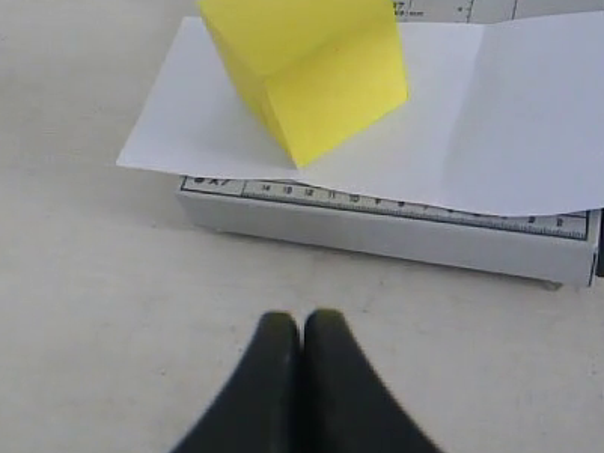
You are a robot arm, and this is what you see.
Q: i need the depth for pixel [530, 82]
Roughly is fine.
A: 31 cm
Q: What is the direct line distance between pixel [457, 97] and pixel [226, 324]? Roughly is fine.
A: 14 cm
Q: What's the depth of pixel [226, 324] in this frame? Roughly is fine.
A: 34 cm
